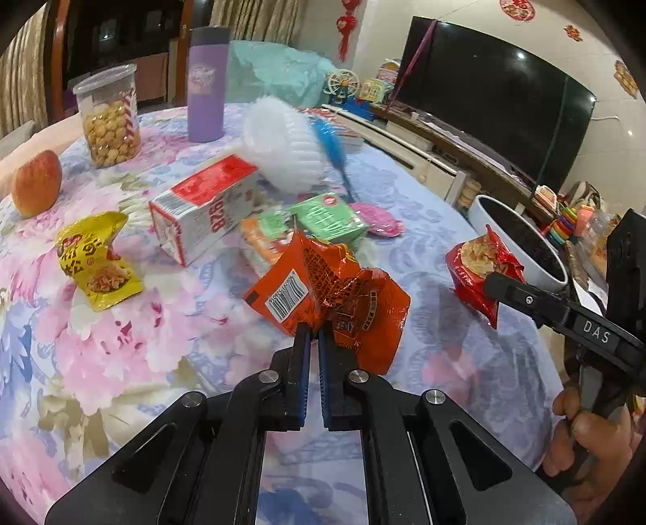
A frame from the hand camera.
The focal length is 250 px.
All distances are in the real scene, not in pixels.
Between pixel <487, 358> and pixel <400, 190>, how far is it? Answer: 23.9 centimetres
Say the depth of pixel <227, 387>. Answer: 12.1 centimetres
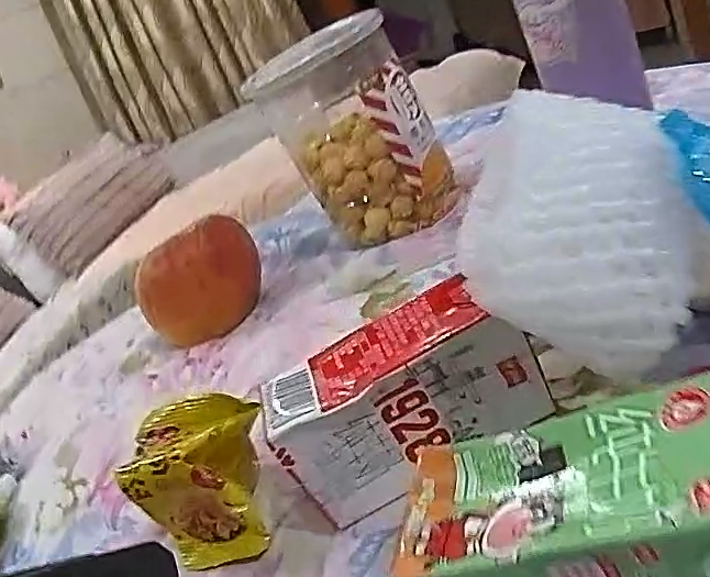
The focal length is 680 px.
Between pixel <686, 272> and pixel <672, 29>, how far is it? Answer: 373.3 centimetres
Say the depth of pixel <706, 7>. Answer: 231.1 centimetres
